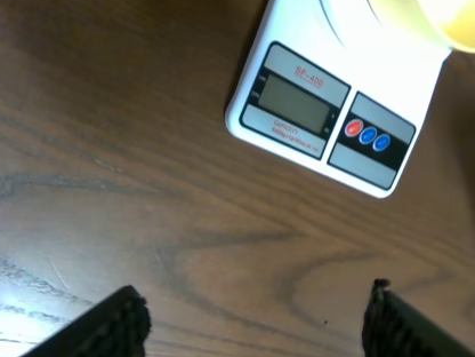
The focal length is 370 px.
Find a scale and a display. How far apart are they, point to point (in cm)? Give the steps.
Scale: pixel (328, 106), depth: about 25.0 cm
Display: pixel (284, 100), depth: about 23.5 cm
Difference in the image plane: about 3.0 cm
Depth difference = 25.0 - 23.5 = 1.5 cm
Straight-line distance = sqrt(difference in the image plane^2 + depth difference^2) = sqrt(3.0^2 + 1.5^2) = 3.4 cm
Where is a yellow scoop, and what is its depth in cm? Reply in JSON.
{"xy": [459, 9], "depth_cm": 25.7}
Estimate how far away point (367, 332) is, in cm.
9.8
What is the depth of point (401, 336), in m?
0.076
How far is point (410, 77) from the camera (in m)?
0.275
